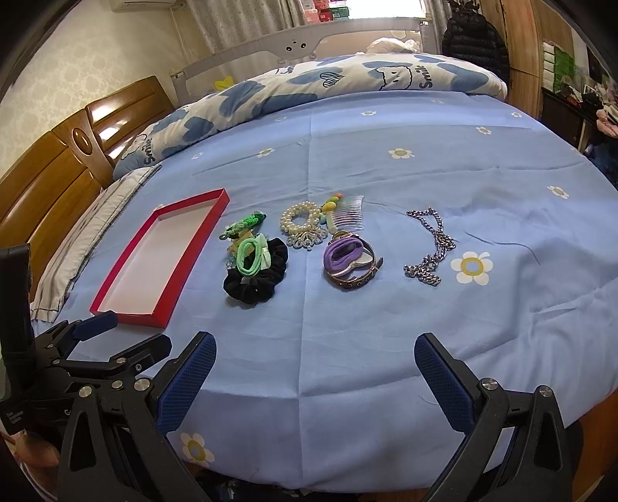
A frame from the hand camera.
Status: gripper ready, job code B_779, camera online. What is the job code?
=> The code is B_779.
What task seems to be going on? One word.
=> Sorting
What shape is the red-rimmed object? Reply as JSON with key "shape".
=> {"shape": "rectangular"}
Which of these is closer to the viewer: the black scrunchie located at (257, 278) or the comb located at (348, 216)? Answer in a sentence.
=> It looks like the black scrunchie is nearer.
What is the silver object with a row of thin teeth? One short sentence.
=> It is a hair comb.
